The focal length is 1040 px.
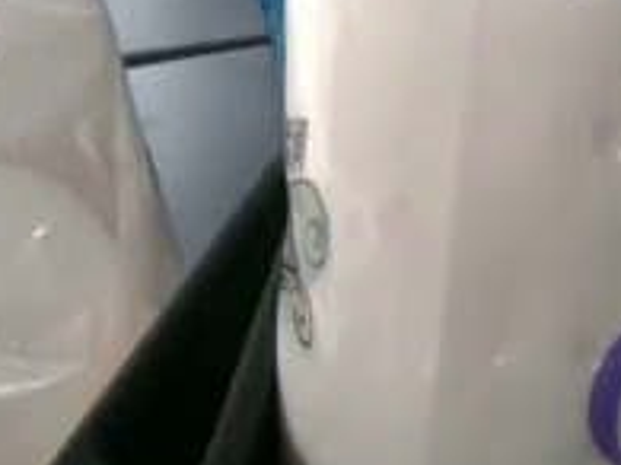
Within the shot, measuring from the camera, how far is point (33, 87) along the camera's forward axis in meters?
0.190

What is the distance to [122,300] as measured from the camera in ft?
0.513

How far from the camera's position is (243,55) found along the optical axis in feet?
1.619

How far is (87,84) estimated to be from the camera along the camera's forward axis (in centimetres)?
19.6

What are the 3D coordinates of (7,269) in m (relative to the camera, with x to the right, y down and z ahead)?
(-0.040, 0.005, 0.154)

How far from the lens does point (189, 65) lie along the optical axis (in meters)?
0.496

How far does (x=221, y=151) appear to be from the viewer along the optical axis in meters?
0.440

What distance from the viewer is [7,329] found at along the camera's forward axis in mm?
145

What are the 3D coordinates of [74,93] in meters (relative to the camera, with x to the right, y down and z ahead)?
(-0.039, -0.024, 0.193)

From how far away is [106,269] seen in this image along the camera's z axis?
0.158 m

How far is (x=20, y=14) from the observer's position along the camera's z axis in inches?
7.92
